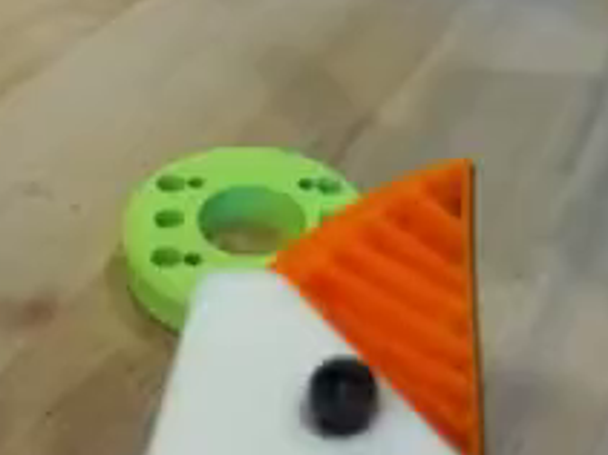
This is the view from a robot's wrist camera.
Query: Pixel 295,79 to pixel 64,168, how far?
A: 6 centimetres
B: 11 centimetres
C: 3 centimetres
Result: B
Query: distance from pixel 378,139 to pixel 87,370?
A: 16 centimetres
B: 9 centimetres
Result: A
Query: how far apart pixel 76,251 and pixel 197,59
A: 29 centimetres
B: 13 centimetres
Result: B
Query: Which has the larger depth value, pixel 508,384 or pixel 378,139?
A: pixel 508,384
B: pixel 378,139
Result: B
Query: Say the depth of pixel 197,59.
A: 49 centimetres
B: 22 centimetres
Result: A
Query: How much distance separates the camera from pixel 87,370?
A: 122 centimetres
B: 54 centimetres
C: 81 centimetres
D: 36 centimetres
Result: D
